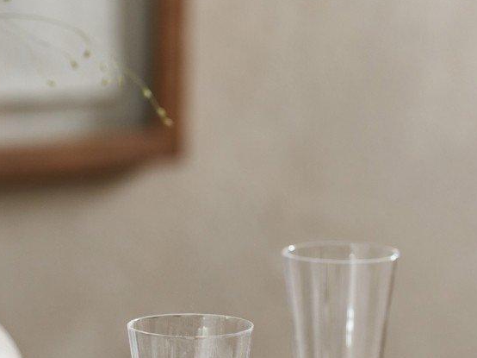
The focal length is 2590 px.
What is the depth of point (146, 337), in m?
1.170
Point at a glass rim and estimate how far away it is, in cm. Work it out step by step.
Location: (192, 335)
Opposite edges: (127, 325), (251, 326)
Apparent size = sqrt((251 - 127)^2 + (326 - 325)^2) = 124 px
Physical size ≈ 5.7 cm
Depth = focal length * physical size / apparent size = 2590 * 5.7 / 124 = 119.1 cm
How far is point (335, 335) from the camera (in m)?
1.365
